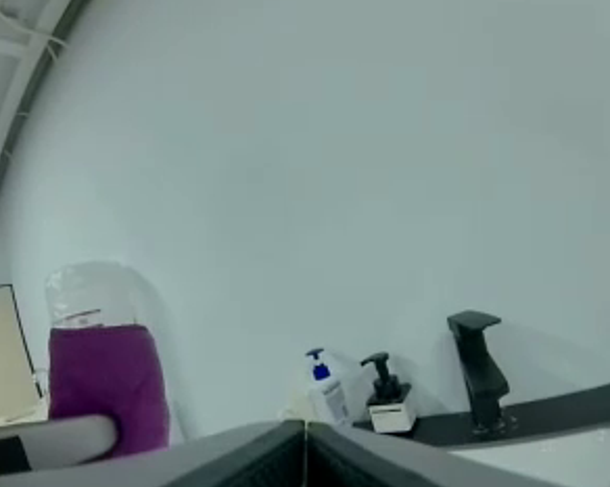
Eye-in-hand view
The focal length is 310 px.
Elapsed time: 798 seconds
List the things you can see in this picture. I can see a faucet, two pump bottles, a purple item with clear plastic, a cream board, a pale wall and part of the gripper.
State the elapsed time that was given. The elapsed time is 798 seconds.
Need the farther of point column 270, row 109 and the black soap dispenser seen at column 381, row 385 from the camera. point column 270, row 109
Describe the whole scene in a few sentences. A black faucet stands at the edge of what looks like a white sink, against a plain pale wall. Two pump bottles are beside it, and a purple item with clear plastic above it is on the left. Parts of the gripper show along the bottom edge.
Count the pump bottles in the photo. There are two pump bottles.
